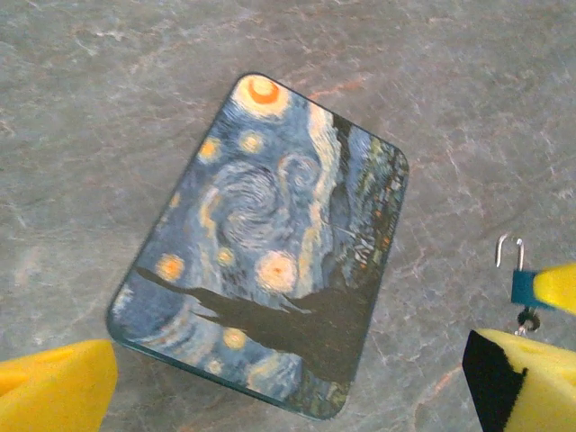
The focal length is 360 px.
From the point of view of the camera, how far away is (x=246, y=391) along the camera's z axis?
170 mm

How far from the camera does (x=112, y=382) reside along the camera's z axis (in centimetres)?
9.4

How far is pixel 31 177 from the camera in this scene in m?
0.237

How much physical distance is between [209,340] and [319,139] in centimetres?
13.4

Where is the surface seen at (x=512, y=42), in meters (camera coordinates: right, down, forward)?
(0.286, -0.218, 0.438)

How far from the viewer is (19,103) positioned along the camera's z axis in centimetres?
24.9

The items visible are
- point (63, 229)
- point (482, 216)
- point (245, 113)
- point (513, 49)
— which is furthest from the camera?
point (513, 49)

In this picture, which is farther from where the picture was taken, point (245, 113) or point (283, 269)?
point (245, 113)

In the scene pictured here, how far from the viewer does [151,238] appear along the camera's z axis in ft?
0.577

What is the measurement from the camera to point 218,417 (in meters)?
0.229

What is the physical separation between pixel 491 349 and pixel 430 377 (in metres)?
0.231

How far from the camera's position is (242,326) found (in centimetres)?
17.7

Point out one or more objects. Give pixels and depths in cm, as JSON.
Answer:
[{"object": "padlock", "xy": [519, 284], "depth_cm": 24.0}]

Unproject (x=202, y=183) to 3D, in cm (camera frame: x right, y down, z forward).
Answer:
(-4.4, -1.8, 19.2)

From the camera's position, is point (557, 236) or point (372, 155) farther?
point (557, 236)

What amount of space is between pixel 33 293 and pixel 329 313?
18.3 centimetres

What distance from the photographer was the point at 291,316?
0.609 ft

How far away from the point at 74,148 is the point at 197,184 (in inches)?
4.87
